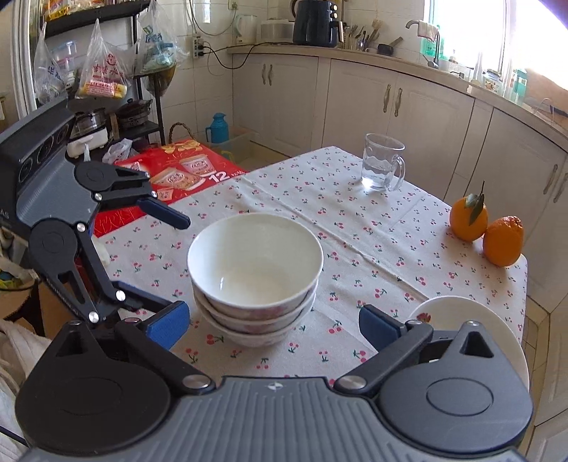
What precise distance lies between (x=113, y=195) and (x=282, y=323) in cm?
18.7

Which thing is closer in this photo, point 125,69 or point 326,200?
point 326,200

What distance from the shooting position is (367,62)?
0.955 m

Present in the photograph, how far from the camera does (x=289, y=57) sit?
1267mm

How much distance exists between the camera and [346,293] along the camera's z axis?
0.304 meters

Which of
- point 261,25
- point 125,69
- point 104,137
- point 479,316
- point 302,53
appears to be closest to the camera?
point 479,316

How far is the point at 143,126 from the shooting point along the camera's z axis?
4.145 feet

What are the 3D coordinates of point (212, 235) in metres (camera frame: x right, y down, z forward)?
(-0.058, -0.008, 0.238)

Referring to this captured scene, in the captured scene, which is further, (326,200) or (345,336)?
(326,200)

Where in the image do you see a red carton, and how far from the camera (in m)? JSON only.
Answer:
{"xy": [184, 170], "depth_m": 0.578}

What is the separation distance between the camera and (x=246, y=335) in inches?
7.84

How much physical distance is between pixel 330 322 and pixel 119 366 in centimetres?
24.7

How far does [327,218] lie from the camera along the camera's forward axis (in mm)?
416

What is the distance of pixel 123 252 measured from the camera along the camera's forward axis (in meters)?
0.334

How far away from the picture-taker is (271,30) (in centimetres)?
130.4

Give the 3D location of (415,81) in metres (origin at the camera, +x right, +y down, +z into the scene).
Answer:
(0.611, -0.706, 0.869)

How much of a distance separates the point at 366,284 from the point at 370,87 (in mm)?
1137

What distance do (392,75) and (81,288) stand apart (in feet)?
4.264
